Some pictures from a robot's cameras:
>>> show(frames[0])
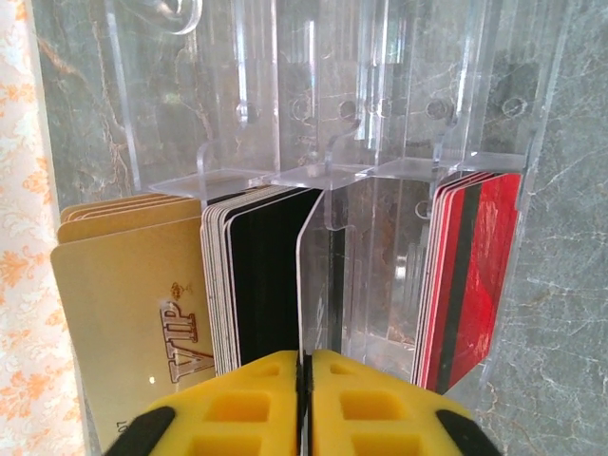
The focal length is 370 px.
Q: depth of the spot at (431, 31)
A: 142 mm
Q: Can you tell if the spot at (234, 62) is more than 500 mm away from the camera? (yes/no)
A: no
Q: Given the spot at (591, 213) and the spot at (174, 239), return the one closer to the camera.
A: the spot at (174, 239)
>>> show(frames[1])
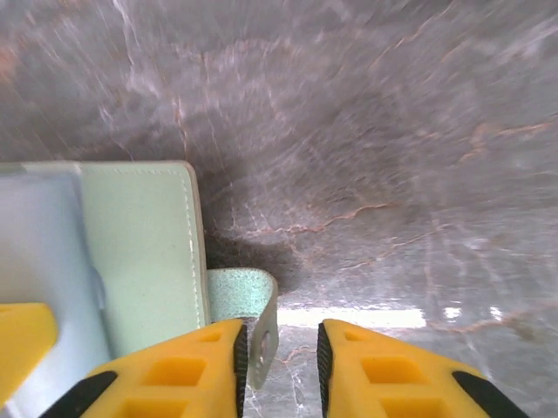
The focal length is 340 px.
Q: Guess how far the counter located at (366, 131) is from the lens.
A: 121 mm
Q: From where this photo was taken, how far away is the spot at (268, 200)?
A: 134 mm
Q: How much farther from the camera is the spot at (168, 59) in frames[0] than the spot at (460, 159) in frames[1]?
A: 85 mm
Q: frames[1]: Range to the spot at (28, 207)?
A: 123 mm
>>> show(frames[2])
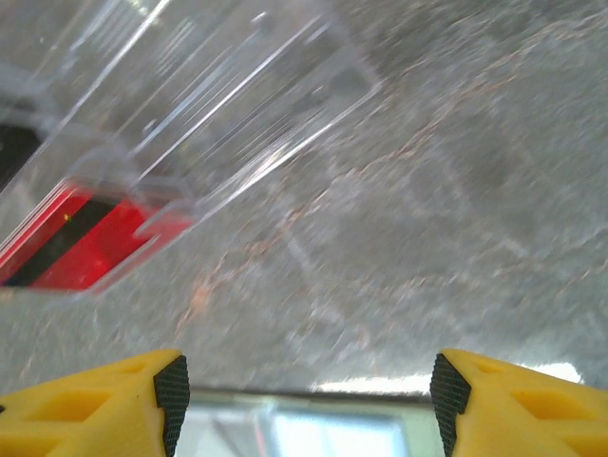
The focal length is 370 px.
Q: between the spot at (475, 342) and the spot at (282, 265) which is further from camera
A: the spot at (282, 265)
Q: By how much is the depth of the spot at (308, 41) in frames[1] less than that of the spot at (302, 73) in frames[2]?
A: 28 mm
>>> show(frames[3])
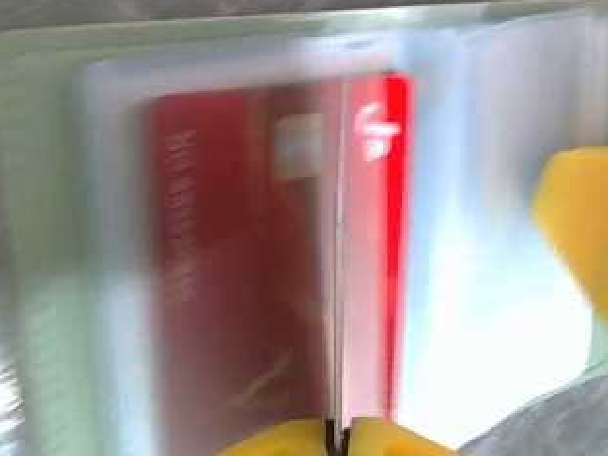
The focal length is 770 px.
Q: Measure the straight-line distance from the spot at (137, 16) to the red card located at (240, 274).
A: 48 mm
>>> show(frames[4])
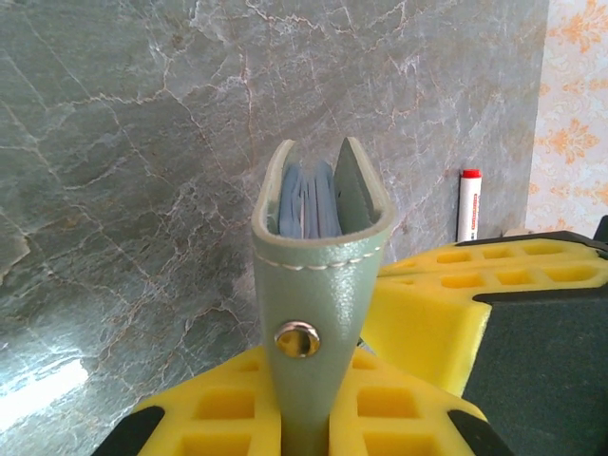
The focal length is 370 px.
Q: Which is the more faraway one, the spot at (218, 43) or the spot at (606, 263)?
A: the spot at (218, 43)
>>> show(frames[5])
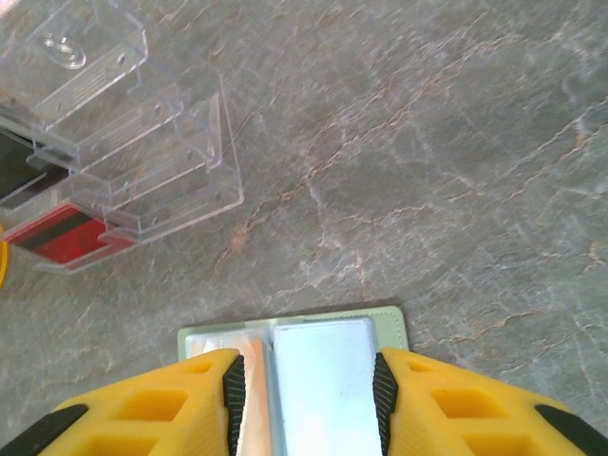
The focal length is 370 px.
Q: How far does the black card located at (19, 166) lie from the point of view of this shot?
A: 250 mm
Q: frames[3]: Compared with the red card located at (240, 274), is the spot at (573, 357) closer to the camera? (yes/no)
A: no
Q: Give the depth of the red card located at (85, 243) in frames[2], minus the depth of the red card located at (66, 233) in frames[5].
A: -112 mm
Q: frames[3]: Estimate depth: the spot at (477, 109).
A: 161 mm
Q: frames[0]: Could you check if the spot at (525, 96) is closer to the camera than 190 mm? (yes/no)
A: yes
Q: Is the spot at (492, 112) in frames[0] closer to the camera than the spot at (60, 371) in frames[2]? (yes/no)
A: yes
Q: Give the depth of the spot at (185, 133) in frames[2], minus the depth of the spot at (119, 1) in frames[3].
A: 58 mm
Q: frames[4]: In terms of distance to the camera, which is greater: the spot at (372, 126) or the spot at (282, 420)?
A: the spot at (372, 126)
